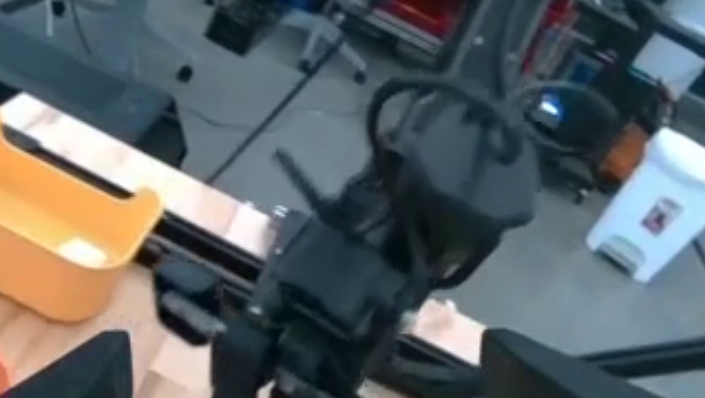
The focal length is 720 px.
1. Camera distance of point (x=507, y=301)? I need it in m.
About 2.81m
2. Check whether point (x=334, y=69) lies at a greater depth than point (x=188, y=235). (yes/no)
Yes
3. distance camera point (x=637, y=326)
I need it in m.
About 3.18m
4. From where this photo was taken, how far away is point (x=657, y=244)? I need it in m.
About 3.48m
